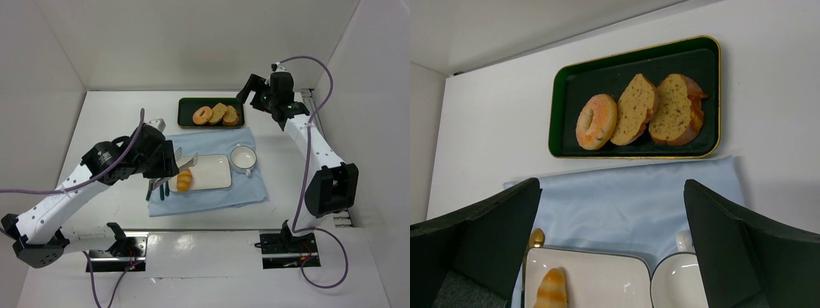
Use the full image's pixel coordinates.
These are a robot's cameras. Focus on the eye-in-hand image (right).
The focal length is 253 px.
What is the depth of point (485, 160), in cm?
61.3
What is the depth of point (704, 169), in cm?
34.2
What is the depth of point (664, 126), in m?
0.371
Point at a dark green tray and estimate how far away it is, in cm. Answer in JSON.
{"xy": [557, 109], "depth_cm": 49.8}
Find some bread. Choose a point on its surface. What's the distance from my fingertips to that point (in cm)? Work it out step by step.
Where the fingertips would meet: pixel (610, 184), depth: about 14.9 cm
Bread: pixel (551, 292), depth: about 41.1 cm
Forward = object depth - fingertip depth = 41.1 - 14.9 = 26.2 cm
Right of the fingertips: about -10.9 cm
Down from the fingertips: about 21.2 cm
Straight-line distance = sqrt(forward^2 + right^2 + down^2) = sqrt(26.2^2 + (-10.9)^2 + 21.2^2) = 35.4 cm
